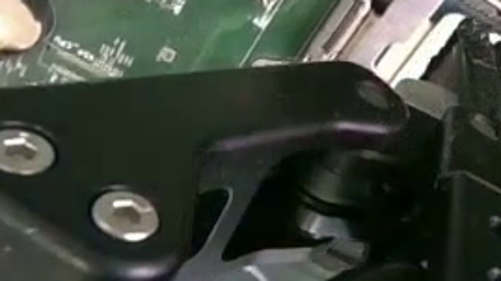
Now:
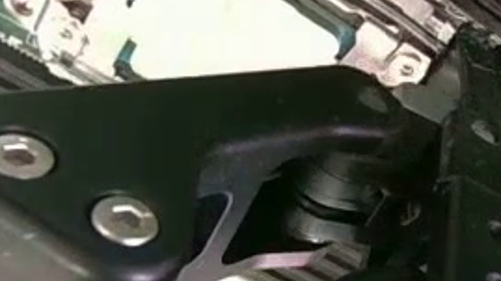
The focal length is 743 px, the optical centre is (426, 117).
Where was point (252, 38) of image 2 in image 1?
hidden
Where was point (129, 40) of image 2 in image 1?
hidden
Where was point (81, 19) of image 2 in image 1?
hidden
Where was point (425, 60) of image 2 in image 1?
out of view
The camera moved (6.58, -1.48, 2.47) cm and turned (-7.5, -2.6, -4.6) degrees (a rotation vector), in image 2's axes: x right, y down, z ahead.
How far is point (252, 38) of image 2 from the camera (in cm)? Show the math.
In image 1: hidden, so can't triangulate
Depth ≈ 16.9 cm
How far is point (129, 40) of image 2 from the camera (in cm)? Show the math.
In image 1: hidden, so can't triangulate
Depth ≈ 17.5 cm
